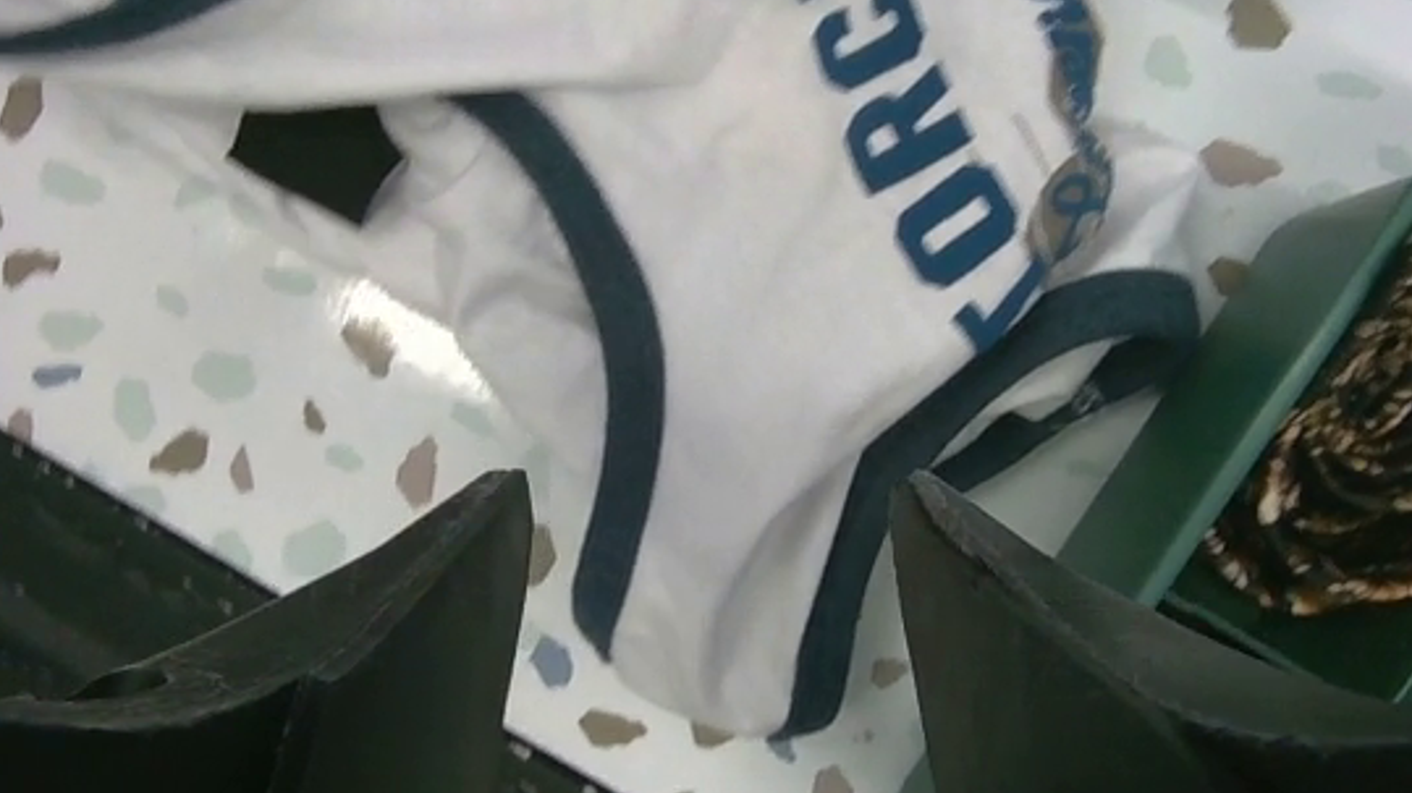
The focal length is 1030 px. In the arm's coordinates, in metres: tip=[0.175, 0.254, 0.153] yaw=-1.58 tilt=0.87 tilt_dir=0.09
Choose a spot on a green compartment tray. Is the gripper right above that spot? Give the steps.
Green compartment tray: pixel (1308, 310)
Where the gripper would land: (754, 444)
Offset right in the image ≈ 0.115 m
Offset up in the image ≈ 0.030 m
Image right, in the arm's axes = (cos(yaw), sin(yaw)) = (cos(-1.58), sin(-1.58)) = (-0.009, -1.000)
Image up, in the arm's axes = (-sin(yaw), cos(yaw)) = (1.000, -0.009)
Move = offset right × image right + offset up × image up = 0.115 × (-0.009, -1.000) + 0.030 × (1.000, -0.009) = (0.029, -0.115) m
Target = tip + move = (0.175, 0.254) + (0.029, -0.115) = (0.204, 0.139) m
Length of the move = √(0.029² + (-0.115)²) = 0.119 m
Lined up (within 0.02 m)? 0.119 ≥ 0.02, so no
